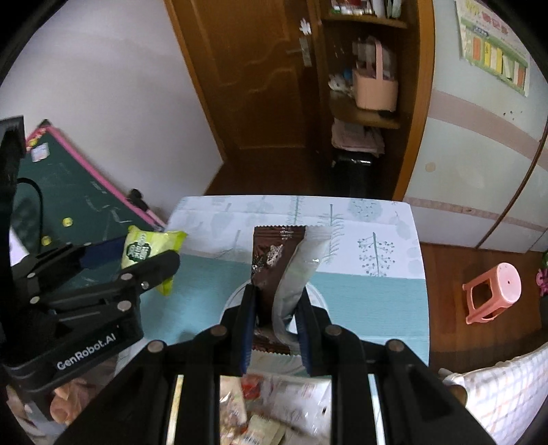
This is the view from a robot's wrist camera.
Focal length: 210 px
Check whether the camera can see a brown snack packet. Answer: Yes
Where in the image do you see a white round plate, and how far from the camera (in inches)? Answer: (233, 297), 15.7 inches
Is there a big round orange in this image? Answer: No
